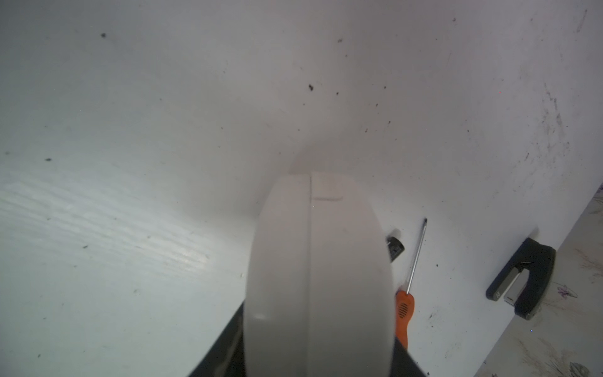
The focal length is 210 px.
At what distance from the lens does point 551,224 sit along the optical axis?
350 millimetres

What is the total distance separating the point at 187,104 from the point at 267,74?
0.042 m

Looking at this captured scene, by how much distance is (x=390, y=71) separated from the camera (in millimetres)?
141

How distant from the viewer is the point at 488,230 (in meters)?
0.265

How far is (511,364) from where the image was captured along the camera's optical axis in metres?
0.437

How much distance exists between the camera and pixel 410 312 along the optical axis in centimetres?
20.8

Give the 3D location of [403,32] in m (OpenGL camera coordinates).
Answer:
(0.065, 0.094, -0.137)

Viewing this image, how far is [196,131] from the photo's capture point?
0.105m

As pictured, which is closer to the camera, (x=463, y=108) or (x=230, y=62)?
(x=230, y=62)

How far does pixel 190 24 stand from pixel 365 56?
3.79 inches

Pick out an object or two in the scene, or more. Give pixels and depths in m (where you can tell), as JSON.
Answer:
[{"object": "orange-handled screwdriver", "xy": [405, 308], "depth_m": 0.208}, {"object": "alarm", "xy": [318, 276]}, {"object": "battery", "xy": [396, 248], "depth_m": 0.178}]

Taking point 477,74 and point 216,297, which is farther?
point 477,74

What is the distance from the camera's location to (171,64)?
0.307ft

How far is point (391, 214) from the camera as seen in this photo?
7.10 inches

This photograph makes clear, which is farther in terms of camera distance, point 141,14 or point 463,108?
point 463,108

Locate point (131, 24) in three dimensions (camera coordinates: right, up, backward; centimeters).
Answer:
(-7.0, 6.1, -8.5)

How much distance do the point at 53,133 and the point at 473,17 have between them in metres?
0.259

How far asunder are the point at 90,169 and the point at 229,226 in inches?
2.62
